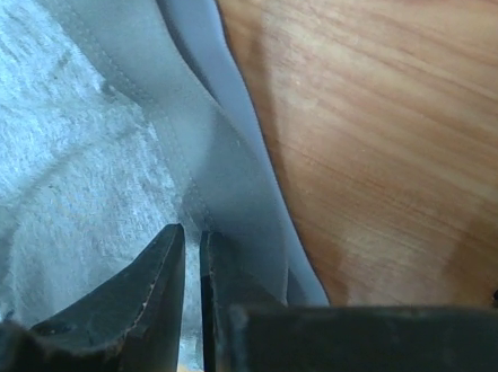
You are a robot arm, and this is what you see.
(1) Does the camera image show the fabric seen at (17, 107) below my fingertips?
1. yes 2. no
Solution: 2.
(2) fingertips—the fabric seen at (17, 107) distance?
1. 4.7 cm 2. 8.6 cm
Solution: 2.
